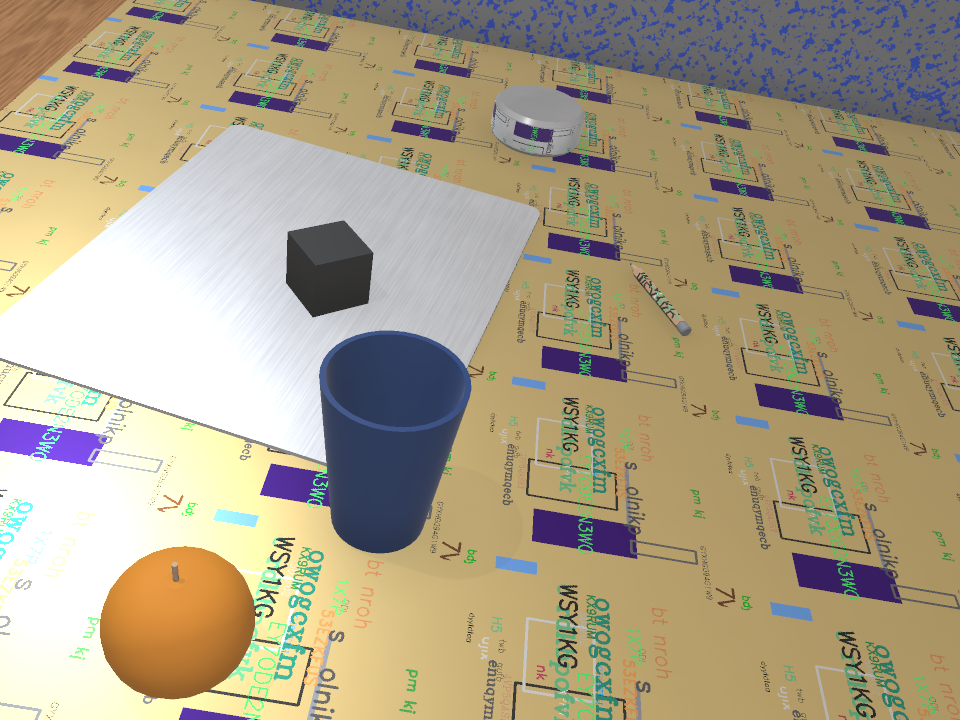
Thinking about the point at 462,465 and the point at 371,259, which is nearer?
the point at 462,465

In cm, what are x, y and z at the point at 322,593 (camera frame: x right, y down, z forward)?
(-7.8, 11.6, 46.9)

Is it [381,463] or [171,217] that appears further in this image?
[171,217]

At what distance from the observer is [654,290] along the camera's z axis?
0.711 m

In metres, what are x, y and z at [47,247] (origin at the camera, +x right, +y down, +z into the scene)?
(-0.298, -0.078, 0.649)

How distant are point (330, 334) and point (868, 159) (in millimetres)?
645

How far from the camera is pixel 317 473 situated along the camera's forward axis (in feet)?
1.735

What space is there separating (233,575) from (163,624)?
0.038 meters

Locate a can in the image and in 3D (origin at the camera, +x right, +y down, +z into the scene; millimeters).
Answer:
(537, 120), at (52, -215, 844)

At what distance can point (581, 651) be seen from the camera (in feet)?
1.530

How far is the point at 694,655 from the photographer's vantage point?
0.475m

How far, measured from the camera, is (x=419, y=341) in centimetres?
47.2

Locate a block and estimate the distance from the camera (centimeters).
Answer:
(328, 268), 61.2 centimeters

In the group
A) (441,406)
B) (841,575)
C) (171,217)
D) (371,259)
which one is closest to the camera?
(441,406)

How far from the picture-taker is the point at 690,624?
1.605 ft

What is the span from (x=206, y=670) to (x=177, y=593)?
1.34 inches

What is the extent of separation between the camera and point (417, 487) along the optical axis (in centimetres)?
45.6

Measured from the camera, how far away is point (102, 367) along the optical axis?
1.847 feet

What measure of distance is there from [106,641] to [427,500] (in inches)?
6.32
